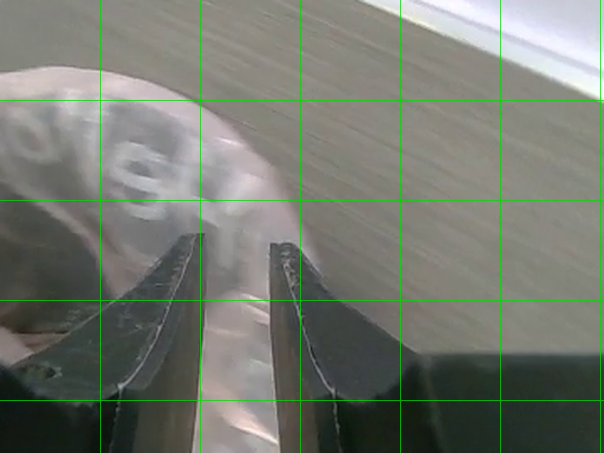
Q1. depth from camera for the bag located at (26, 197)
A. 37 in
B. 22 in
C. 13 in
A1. C

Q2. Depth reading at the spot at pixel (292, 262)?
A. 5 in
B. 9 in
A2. A

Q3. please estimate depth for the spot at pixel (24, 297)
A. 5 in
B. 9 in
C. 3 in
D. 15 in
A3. D

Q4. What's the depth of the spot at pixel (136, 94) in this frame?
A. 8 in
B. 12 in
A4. B

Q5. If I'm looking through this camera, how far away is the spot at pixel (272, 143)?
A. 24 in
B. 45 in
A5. A

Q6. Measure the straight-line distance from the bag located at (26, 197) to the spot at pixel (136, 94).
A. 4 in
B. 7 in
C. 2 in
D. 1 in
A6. A

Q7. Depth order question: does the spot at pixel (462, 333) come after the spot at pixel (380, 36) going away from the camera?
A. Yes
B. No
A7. B

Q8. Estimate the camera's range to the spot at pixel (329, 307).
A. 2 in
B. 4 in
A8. B

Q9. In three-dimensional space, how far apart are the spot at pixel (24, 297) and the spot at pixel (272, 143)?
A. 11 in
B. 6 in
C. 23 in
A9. A

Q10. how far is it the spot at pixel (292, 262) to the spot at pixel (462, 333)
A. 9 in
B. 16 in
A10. B

